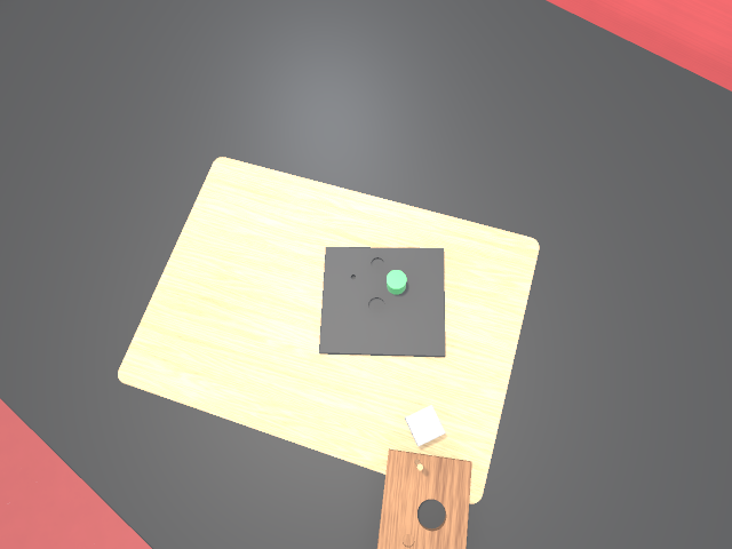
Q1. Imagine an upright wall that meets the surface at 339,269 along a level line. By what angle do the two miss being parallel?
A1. 90°

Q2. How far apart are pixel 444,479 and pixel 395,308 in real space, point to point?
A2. 18.2 cm

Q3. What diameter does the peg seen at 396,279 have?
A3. 2.2 cm

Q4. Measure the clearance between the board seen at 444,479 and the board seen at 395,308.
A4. 9.6 cm

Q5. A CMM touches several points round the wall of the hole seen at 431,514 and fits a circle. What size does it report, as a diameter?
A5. 2.8 cm

